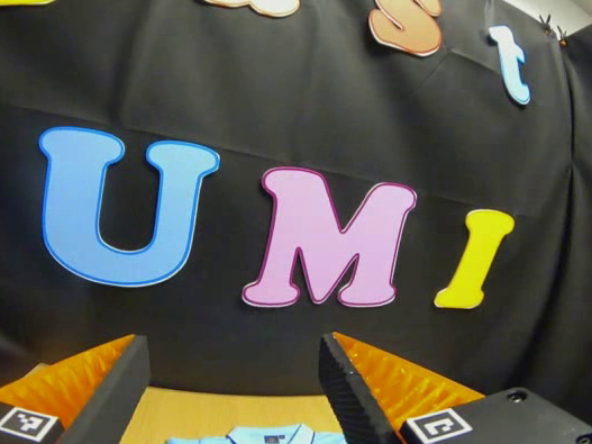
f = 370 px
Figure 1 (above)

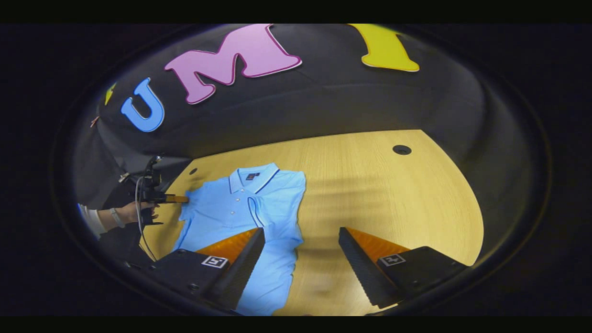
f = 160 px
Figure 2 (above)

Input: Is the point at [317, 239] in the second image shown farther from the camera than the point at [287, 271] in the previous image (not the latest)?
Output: Nope
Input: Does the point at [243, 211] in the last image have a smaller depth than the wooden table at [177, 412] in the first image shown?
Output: Yep
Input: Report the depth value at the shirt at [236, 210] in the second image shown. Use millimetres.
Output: 380
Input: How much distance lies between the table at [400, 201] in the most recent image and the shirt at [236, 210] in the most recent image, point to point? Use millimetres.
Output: 414
